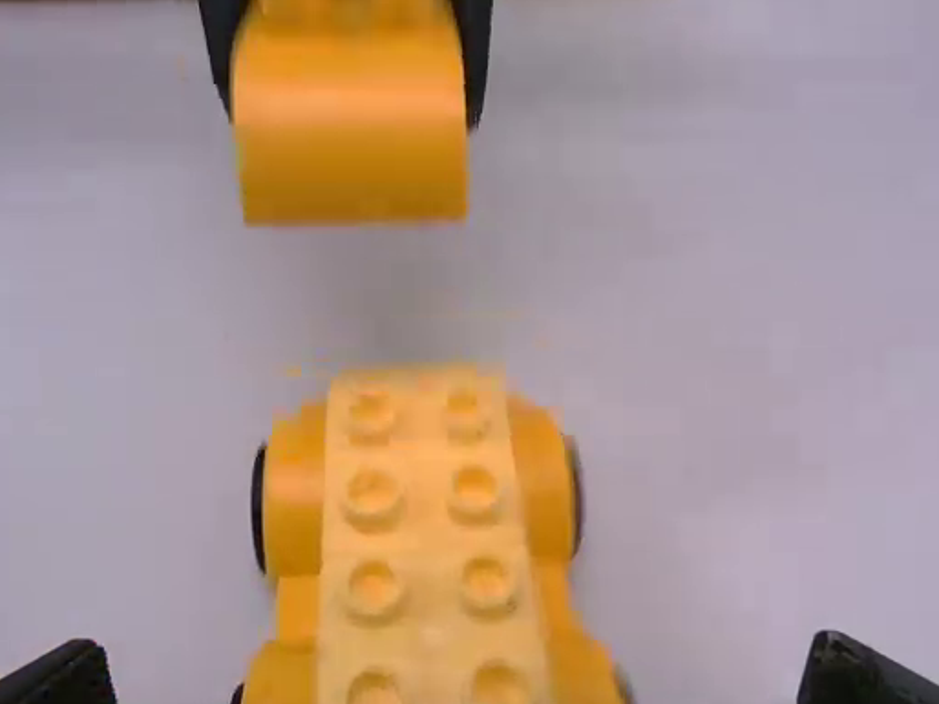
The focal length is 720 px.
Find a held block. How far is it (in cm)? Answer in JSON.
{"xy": [353, 130], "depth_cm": 9.9}
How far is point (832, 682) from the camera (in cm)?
8.7
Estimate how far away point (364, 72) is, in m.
0.099
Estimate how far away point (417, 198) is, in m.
0.104
